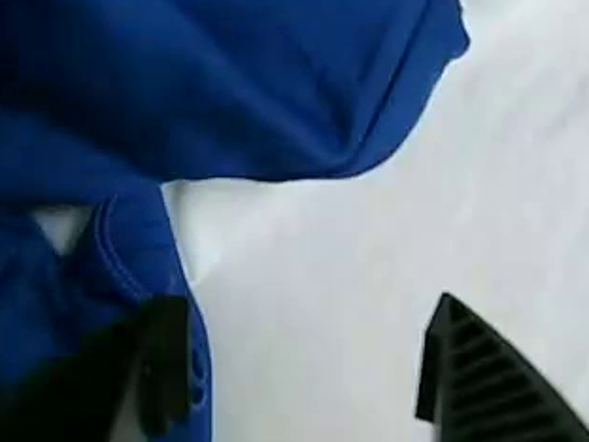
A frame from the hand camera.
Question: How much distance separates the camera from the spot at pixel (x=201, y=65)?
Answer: Close to 17.8 cm.

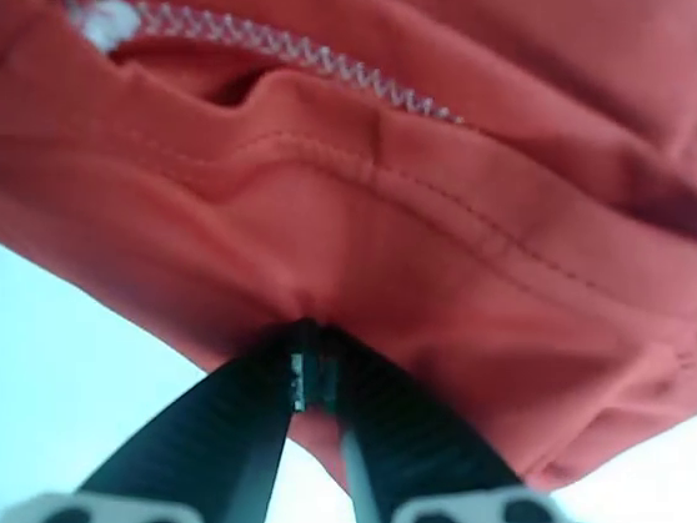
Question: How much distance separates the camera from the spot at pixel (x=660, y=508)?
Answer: Close to 13.7 cm.

